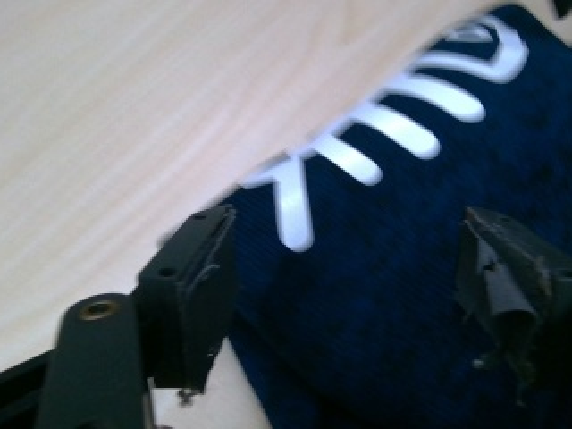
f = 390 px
**For this image, determine the depth of point (308, 63).
1. 746 millimeters 2. 1350 millimeters 3. 227 millimeters 4. 412 millimeters**
3. 227 millimeters

**For this image, determine the depth of point (122, 49).
1. 142 millimeters 2. 243 millimeters 3. 83 millimeters 4. 48 millimeters**
2. 243 millimeters

**For this image, determine the depth of point (324, 199).
1. 1143 millimeters 2. 271 millimeters 3. 557 millimeters 4. 132 millimeters**
4. 132 millimeters

**For this image, determine the depth of point (422, 260).
1. 27 millimeters 2. 272 millimeters 3. 58 millimeters 4. 125 millimeters**
4. 125 millimeters

**For this image, determine the depth of point (4, 133).
1. 102 millimeters 2. 214 millimeters 3. 946 millimeters 4. 450 millimeters**
2. 214 millimeters

**For this image, determine the depth of point (22, 260).
1. 176 millimeters 2. 86 millimeters**
1. 176 millimeters

**Where along the depth axis is point (290, 126), counting from the camera?
1. 205 millimeters 2. 105 millimeters**
1. 205 millimeters

**Between point (4, 133) and point (422, 260), what's the distance?
1. 128 millimeters 2. 220 millimeters 3. 375 millimeters**
2. 220 millimeters

